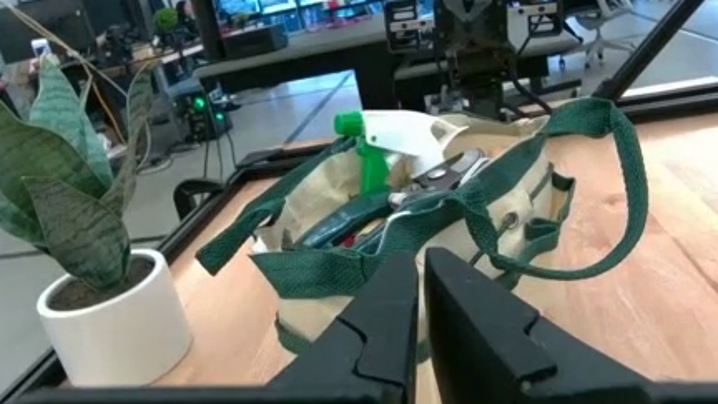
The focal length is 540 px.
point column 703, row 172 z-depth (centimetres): 52.4
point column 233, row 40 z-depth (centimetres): 115.3
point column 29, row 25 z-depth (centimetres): 443.5
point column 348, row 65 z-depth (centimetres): 107.9
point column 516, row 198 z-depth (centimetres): 28.6
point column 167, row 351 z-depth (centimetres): 41.2
